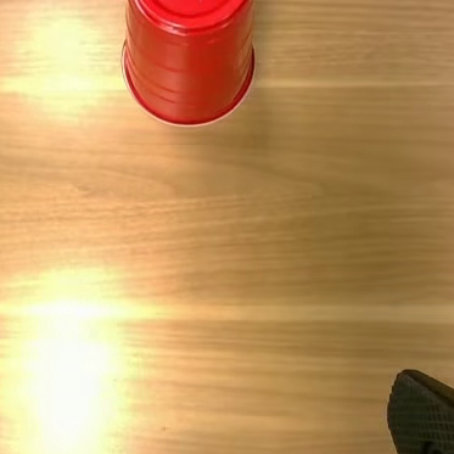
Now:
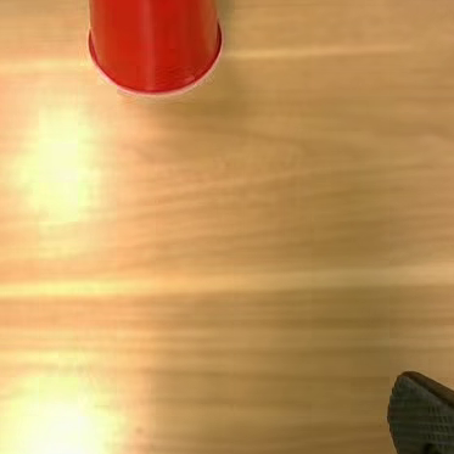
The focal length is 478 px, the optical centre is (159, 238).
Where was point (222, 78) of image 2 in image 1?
[251, 108]
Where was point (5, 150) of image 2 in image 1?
[42, 174]
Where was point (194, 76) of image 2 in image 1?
[224, 108]
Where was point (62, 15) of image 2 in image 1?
[95, 26]
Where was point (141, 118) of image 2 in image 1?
[171, 148]
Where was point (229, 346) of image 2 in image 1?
[237, 367]
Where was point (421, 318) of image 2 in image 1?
[404, 353]
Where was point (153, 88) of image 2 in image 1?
[184, 119]
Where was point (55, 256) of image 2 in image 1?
[90, 280]
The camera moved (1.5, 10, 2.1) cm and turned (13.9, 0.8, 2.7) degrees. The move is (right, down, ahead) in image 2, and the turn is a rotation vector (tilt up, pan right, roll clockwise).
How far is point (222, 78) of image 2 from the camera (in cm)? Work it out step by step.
Same point in image 1: (251, 108)
Lens distortion: small
Corrected for the turn = (251, 108) rotated by (-13.9, -0.8, -2.7) degrees = (238, 223)
Parallax in y = 223 - 78 = 145 px
Pixels from centre = 223 - 238 = -15 px
Depth = (focal length * move down - pixels from centre * move ahead) / parallax = (478 * 10 - (-15) * 2.1) / 145 = (4780 - (-31.5)) / 145 = 4811.5 / 145 = 33.2 cm
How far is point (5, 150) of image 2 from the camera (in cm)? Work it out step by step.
Same point in image 1: (42, 174)
Lens distortion: small
Corrected for the turn = (42, 174) rotated by (-13.9, -0.8, -2.7) degrees = (35, 296)
Parallax in y = 296 - 150 = 146 px
Pixels from centre = 296 - 238 = 58 px
Depth = (focal length * move down - pixels from centre * move ahead) / parallax = (478 * 10 - 58 * 2.1) / 146 = (4780 - 121.8) / 146 = 4658.2 / 146 = 31.9 cm
